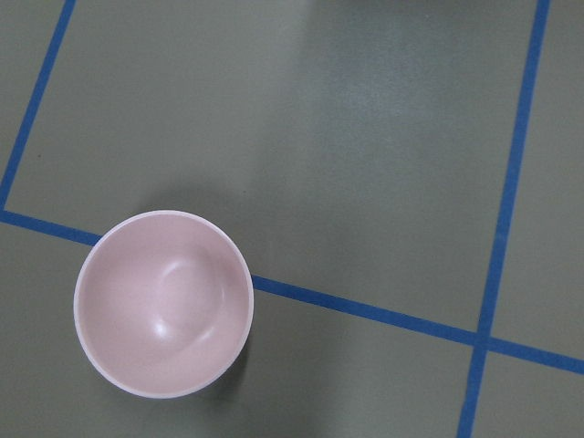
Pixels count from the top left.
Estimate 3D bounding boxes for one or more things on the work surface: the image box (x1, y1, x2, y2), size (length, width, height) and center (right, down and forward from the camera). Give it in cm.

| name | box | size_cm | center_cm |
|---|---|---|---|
| pink bowl | [74, 211, 254, 398] | [11.9, 11.4, 5.6] | [-8.3, 5.8, 30.4] |

